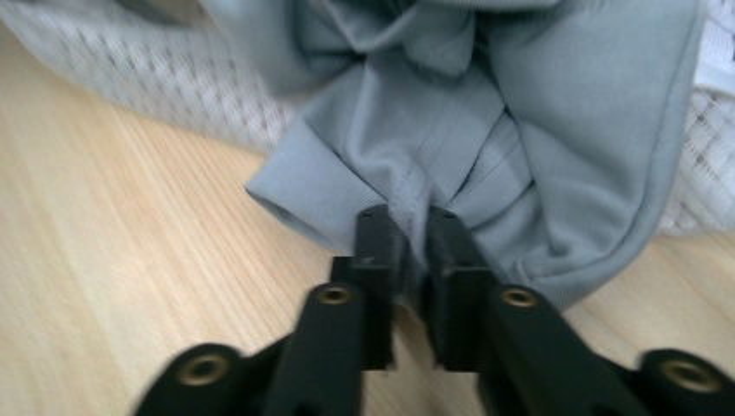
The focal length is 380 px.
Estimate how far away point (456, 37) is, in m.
0.10
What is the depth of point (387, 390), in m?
0.10
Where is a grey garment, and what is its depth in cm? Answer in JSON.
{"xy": [498, 117], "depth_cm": 10.5}
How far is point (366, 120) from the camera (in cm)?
10.0
